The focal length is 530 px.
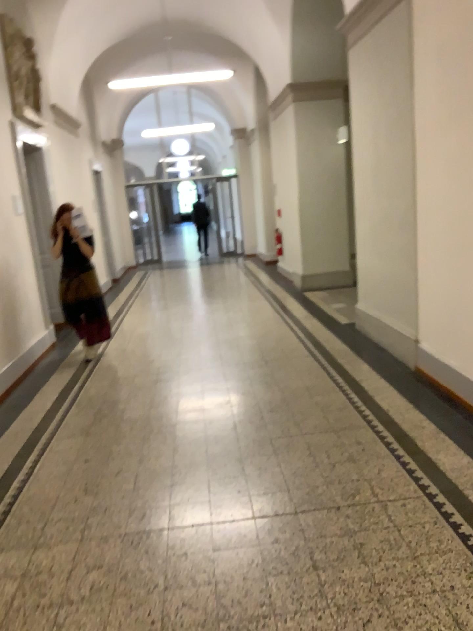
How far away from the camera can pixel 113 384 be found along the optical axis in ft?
15.3

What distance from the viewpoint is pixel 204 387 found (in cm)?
436

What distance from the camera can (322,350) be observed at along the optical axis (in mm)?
4973

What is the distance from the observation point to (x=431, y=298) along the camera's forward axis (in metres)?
3.84

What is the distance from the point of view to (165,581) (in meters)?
2.12

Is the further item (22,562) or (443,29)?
(443,29)

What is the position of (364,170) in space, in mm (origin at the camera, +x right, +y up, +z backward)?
(1172, 1323, -4898)

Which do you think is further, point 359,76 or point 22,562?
point 359,76

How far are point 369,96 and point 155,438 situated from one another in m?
3.32

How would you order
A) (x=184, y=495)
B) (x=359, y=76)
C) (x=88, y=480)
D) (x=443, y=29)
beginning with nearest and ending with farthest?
(x=184, y=495), (x=88, y=480), (x=443, y=29), (x=359, y=76)

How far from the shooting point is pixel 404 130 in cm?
402

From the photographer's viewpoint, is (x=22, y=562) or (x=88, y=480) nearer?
(x=22, y=562)

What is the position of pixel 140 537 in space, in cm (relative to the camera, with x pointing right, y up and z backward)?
(-44, -102, -242)

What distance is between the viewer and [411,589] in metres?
1.97

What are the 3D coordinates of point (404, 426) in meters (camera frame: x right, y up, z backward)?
(1.04, -0.70, -3.31)

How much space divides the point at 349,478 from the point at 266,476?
0.44m

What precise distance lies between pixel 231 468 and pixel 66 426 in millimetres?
1455

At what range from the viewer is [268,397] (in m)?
4.03

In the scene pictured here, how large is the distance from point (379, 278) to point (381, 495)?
2644 millimetres

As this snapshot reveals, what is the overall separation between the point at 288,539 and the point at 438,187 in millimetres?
2510

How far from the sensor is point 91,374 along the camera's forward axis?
16.4 feet

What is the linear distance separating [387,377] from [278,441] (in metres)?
1.29

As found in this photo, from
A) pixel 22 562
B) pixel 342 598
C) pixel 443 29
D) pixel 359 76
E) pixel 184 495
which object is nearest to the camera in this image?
pixel 342 598
